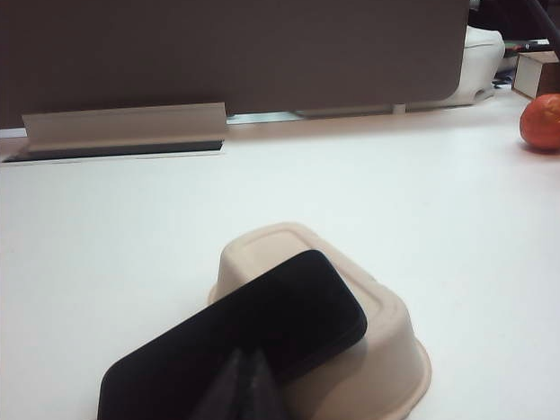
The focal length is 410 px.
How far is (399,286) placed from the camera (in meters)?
0.354

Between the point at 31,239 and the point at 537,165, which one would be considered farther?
the point at 537,165

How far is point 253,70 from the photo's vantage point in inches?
29.13

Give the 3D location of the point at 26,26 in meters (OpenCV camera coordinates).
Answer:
(-0.430, -0.311, 0.699)

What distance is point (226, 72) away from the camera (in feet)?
2.429

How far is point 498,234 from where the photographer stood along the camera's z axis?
16.28 inches

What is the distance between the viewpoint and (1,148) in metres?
0.770

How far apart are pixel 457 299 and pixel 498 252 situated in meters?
0.086

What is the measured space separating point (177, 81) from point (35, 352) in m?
0.551

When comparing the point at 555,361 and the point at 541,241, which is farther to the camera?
the point at 541,241

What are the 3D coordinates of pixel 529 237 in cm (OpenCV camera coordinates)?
(24.8, 2.8, 40.3)

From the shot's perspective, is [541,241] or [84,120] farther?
[84,120]

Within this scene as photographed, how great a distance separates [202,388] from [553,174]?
51.2 cm

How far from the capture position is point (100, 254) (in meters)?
0.433

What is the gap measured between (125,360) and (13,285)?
0.203 m

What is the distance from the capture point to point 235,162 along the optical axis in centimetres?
63.5

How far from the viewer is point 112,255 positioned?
16.85 inches
